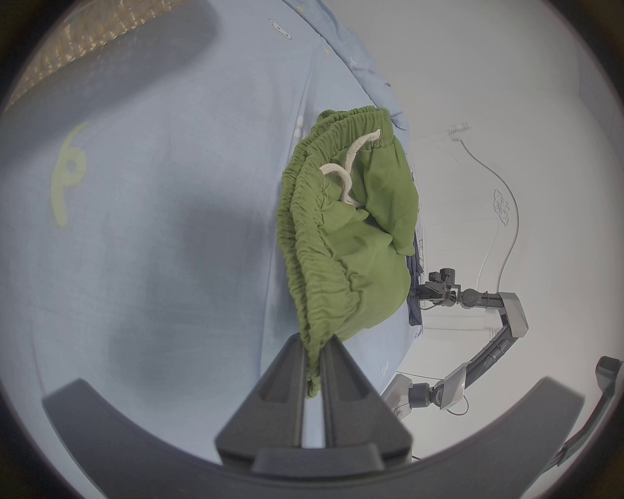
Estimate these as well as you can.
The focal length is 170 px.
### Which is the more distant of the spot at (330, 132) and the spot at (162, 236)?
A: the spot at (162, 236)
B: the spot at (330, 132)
B

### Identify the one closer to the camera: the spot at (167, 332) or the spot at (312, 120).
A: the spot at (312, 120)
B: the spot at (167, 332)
B

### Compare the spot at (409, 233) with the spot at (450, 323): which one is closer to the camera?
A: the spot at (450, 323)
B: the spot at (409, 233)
B

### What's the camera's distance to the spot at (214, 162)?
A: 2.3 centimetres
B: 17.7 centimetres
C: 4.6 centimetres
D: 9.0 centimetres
D

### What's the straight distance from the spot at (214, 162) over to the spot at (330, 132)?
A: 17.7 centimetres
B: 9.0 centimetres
B

